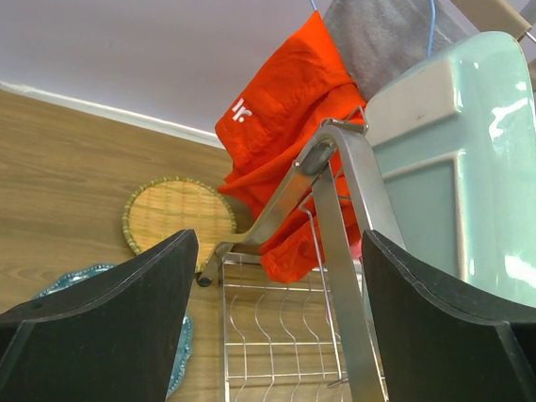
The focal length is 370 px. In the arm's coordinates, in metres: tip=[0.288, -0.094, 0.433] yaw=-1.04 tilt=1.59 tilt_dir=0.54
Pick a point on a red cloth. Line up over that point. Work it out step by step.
Red cloth: pixel (302, 88)
Spot straight below the gripper: below the image
Error right in the image ≈ 0.072 m
Error up in the image ≈ 0.308 m
Image right, in the arm's axes = (cos(yaw), sin(yaw)) = (cos(-1.04), sin(-1.04)) = (0.506, -0.862)
Image up, in the arm's axes = (-sin(yaw), cos(yaw)) = (0.862, 0.506)
Move = error right × image right + error up × image up = 0.072 × (0.506, -0.862) + 0.308 × (0.862, 0.506) = (0.302, 0.094) m
Target = tip + move = (0.288, -0.094) + (0.302, 0.094) = (0.590, 0.000) m
Length of the move = √(0.302² + 0.094²) = 0.316 m
Lined up to begin with (within 0.02 m)? 0.316 ≥ 0.02, so no
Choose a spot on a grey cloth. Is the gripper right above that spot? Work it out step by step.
Grey cloth: pixel (378, 17)
Spot straight below the gripper: below the image
Error right in the image ≈ 0.116 m
Error up in the image ≈ 0.333 m
Image right, in the arm's axes = (cos(yaw), sin(yaw)) = (cos(-1.04), sin(-1.04)) = (0.506, -0.862)
Image up, in the arm's axes = (-sin(yaw), cos(yaw)) = (0.862, 0.506)
Move = error right × image right + error up × image up = 0.116 × (0.506, -0.862) + 0.333 × (0.862, 0.506) = (0.346, 0.069) m
Target = tip + move = (0.288, -0.094) + (0.346, 0.069) = (0.634, -0.025) m
Length of the move = √(0.346² + 0.069²) = 0.353 m
Lined up (within 0.02 m)? 0.353 ≥ 0.02, so no
